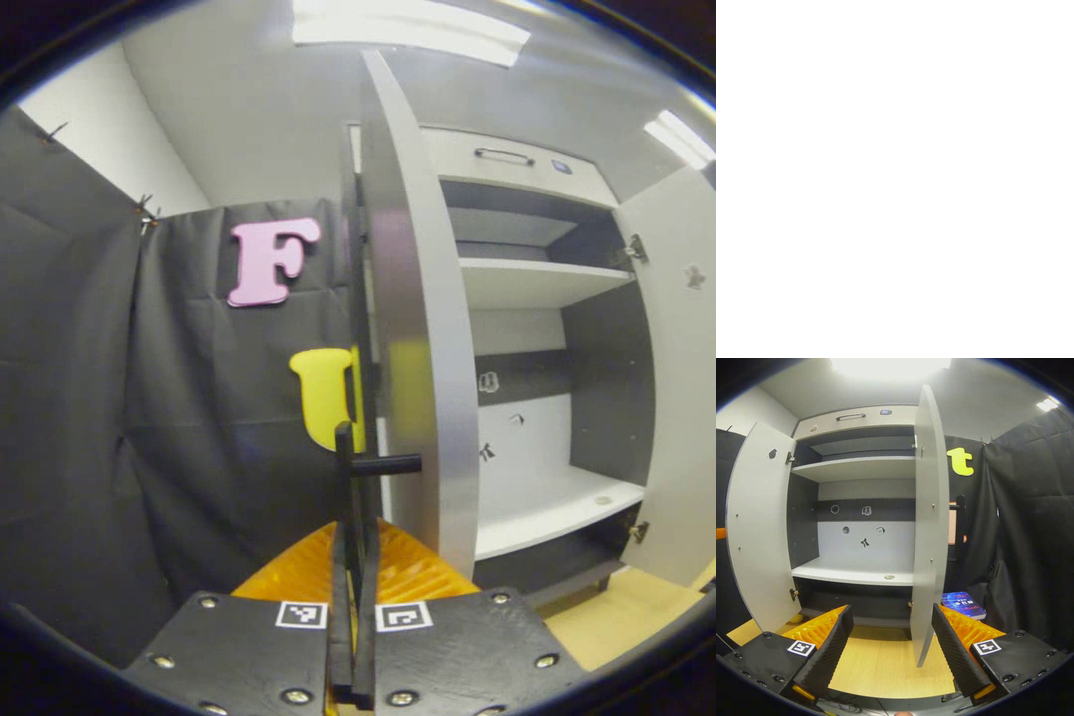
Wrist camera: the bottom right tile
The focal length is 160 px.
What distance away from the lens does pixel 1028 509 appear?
613mm

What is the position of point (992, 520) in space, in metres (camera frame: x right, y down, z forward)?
(0.648, -0.128, 0.918)

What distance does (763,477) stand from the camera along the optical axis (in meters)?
0.34

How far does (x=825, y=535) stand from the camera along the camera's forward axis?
732 mm

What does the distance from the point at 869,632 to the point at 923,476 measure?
71.1 centimetres

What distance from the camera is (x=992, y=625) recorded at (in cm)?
80.8

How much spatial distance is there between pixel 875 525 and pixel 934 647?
2.167 ft

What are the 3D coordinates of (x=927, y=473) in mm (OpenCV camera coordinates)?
(63, -139, 281)

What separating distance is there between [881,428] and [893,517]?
0.43 m

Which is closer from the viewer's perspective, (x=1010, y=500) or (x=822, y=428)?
(x=822, y=428)

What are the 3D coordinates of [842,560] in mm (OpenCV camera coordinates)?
(-248, 126, 725)

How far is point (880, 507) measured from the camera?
2.350 feet

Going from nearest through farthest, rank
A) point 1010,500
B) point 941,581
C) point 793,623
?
point 941,581 < point 793,623 < point 1010,500

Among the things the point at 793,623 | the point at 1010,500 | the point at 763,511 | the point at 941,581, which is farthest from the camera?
the point at 1010,500

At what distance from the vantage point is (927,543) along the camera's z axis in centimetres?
30.4

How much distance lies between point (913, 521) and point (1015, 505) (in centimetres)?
61.9

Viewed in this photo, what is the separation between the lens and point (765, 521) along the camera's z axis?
40.0cm

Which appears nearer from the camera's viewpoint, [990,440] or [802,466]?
[802,466]

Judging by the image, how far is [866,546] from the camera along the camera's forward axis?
0.74 m

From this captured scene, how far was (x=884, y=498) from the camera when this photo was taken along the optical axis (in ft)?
2.31

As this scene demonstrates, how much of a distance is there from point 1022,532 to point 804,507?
110.2 cm

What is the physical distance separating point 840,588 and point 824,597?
0.10m
